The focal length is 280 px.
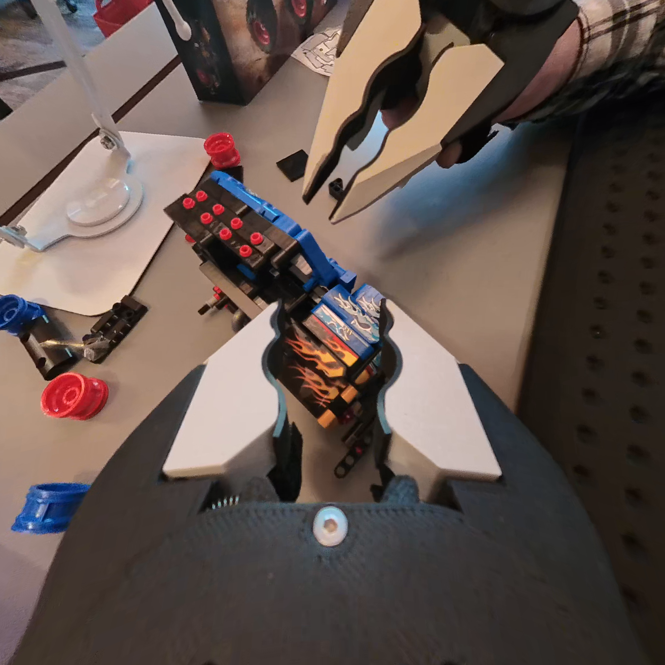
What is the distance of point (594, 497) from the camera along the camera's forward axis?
139 mm

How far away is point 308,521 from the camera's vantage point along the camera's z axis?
50mm

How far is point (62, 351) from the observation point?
8.51 inches

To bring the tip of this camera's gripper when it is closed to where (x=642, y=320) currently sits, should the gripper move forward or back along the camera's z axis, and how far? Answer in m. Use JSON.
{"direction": "forward", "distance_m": 0.019}

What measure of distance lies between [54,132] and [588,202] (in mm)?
587

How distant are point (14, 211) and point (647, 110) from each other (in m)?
0.618

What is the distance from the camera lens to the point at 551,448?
5.94 inches

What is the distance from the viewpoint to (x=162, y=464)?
0.063m

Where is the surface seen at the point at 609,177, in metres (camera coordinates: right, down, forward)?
(0.215, -0.120, 0.217)

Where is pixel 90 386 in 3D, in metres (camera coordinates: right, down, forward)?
(-0.169, 0.038, 0.195)

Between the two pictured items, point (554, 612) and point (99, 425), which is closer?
point (554, 612)

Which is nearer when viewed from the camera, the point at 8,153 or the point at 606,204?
the point at 606,204

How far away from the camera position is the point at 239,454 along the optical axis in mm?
65

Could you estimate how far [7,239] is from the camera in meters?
0.244

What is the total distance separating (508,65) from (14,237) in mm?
380

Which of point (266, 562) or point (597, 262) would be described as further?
point (597, 262)

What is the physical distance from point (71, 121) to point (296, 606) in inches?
21.93

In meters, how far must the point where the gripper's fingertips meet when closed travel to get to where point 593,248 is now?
0.193

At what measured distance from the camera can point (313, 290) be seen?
152 millimetres

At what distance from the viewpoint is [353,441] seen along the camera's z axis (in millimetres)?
173

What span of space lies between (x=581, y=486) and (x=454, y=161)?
19.5cm

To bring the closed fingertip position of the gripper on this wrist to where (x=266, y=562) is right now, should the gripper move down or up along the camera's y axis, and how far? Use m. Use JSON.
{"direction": "down", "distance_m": 0.052}

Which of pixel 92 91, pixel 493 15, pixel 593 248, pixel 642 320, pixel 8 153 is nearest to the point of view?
pixel 493 15

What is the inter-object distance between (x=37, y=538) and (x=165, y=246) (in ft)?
0.750

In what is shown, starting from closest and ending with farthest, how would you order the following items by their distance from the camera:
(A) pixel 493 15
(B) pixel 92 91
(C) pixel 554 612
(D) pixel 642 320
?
(C) pixel 554 612, (A) pixel 493 15, (D) pixel 642 320, (B) pixel 92 91

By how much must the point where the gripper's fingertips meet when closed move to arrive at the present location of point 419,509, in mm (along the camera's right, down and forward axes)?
(16, 48, -100)

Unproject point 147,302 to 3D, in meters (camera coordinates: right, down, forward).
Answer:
(-0.158, -0.026, 0.238)
